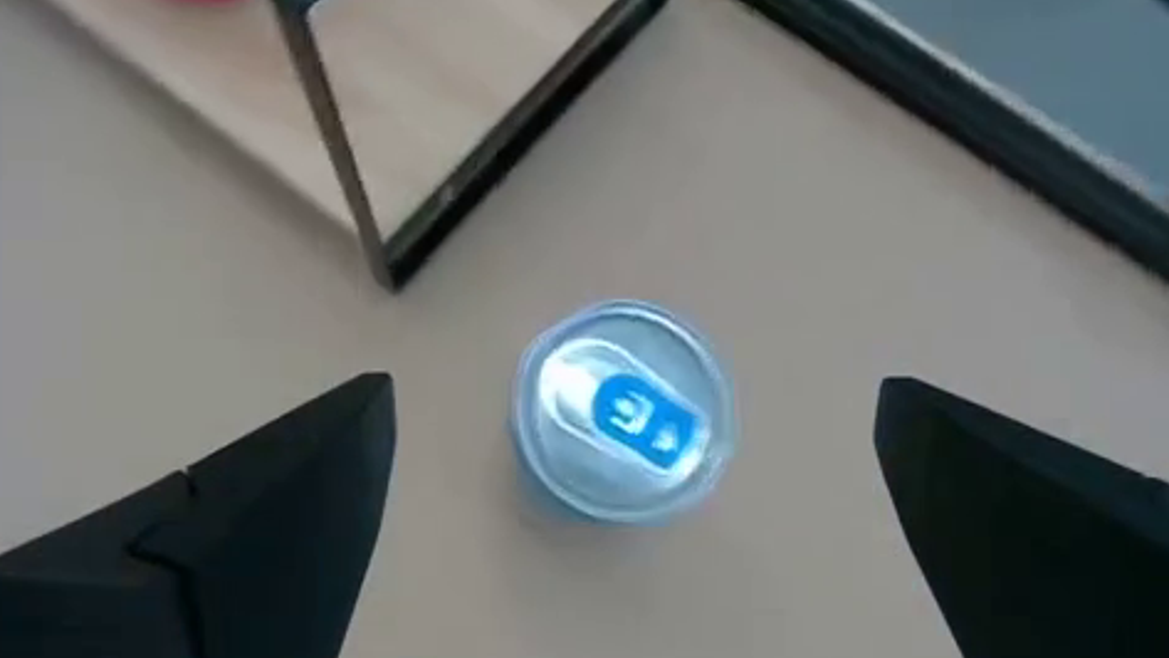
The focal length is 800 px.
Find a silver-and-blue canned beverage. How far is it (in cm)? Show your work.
Position in the image: (624, 421)
Endpoints: (574, 318), (671, 513)
Span in the image = √((671 − 574)² + (513 − 318)²) = 218 px
Real span ≈ 5.2 cm
Depth = focal length × real span / span in the image = 800 × 5.2 / 218 = 19.1 cm
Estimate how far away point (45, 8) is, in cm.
37.9
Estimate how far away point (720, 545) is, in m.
0.305
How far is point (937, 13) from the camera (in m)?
1.394
